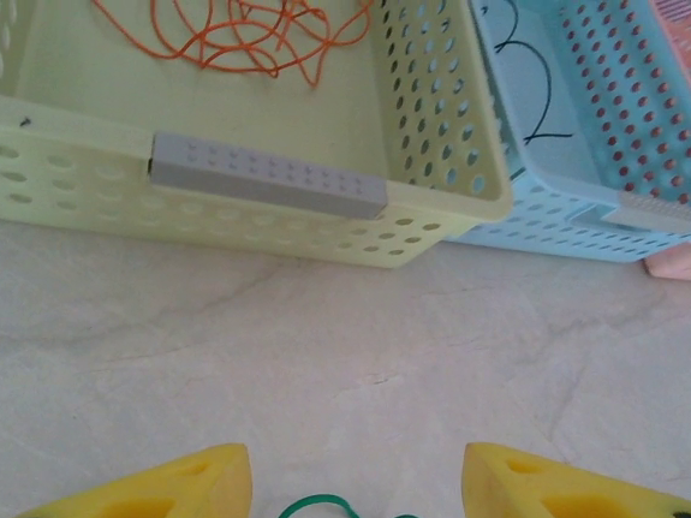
Q: Should a rope on the yellow basket at column 88, row 119 be pulled leftwards to centre it in the frame?
A: no
Q: Rotate the picture 90 degrees anticlockwise: which edge, bottom or top, is the yellow basket at column 88, row 119 now closer to?
A: bottom
Q: Cropping away the half of the image without the part of the blue basket at column 621, row 177, which half would be kept, left or right?
A: right
